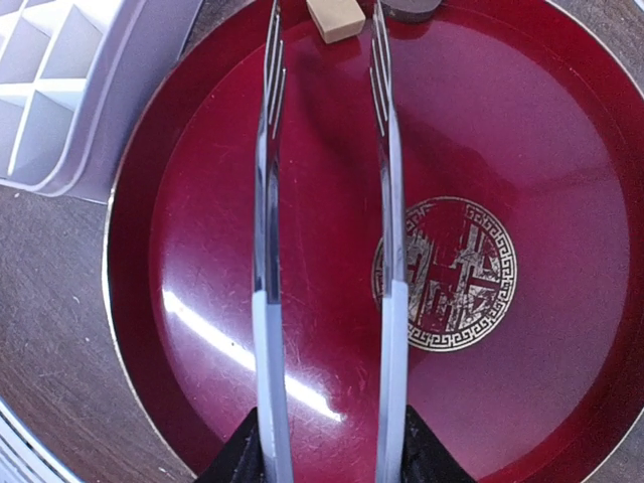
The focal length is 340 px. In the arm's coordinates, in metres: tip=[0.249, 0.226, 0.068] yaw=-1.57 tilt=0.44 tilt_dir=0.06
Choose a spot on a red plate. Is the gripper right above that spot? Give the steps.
Red plate: at (521, 116)
Where the gripper would land: (335, 364)
Gap right in the picture: about 0.094 m
Gap up in the picture: about 0.115 m
Picture right, in the arm's axes = (cos(yaw), sin(yaw)) = (cos(-1.57), sin(-1.57)) = (0.001, -1.000)
Picture up, in the arm's axes = (-sin(yaw), cos(yaw)) = (1.000, 0.001)
Move = gap right * picture right + gap up * picture up = 0.094 * (0.001, -1.000) + 0.115 * (1.000, 0.001) = (0.115, -0.094) m
New position = tip + move = (0.249, 0.226) + (0.115, -0.094) = (0.364, 0.132) m
Length of the move = sqrt(0.115^2 + (-0.094)^2) = 0.149 m
Lined up (within 0.02 m)? 0.149 >= 0.02, so no
